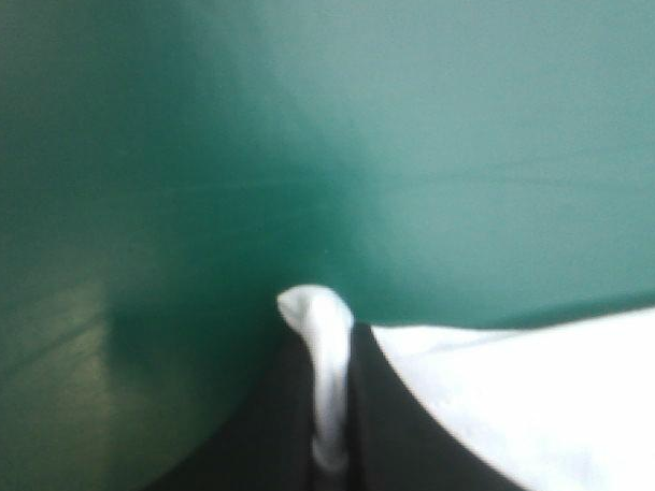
Q: Which lies at a shorter distance from the camera: the point at (344, 364) or the point at (250, 356)? Reply in plain English.
A: It looks like the point at (344, 364) is nearer.
Q: If I'm looking through this camera, how far away is the point at (227, 81)? Round it. Reply in plain English.
A: About 5 in from the camera.
Q: What's the range from the camera to the point at (174, 288)? Round it. Reply in plain English.
A: It's about 5 in away.
Q: Can you tell how far the point at (496, 453) is from the camera? Round it. Reply in plain English.
A: Its depth is about 5 in.
Q: If you stretched a string from the point at (542, 68) straight to the point at (496, 453), how long would it be? Round it. Reply in plain English.
A: It's about 3 in.
Q: What's the camera's distance to the point at (542, 68)? Round it. Reply in plain English.
A: Approximately 5 in.
Q: How far away does the point at (422, 383) sit from the point where this was shot? Round it. Reply in plain English.
A: Somewhere near 5 in.
Q: Based on this photo, what's the distance between the point at (422, 383) and the point at (227, 81)? Round it. Reply in plain English.
A: roughly 3 in
